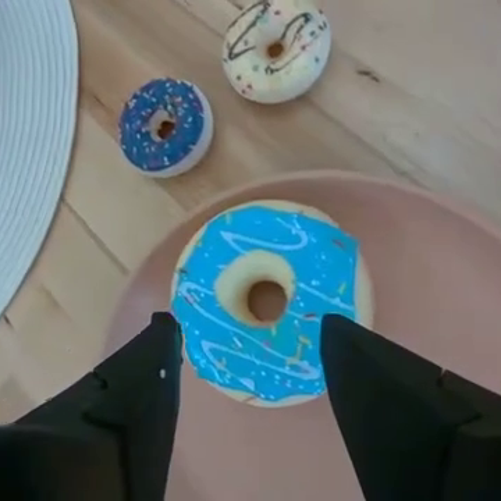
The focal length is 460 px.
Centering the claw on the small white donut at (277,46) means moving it two centimetres right and seven centimetres up.
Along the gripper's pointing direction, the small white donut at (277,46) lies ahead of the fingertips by twelve centimetres.
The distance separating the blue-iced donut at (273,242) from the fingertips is seven centimetres.
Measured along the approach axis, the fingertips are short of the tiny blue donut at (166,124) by fourteen centimetres.
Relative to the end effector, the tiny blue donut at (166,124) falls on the left.
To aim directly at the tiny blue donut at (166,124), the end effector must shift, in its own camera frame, up.
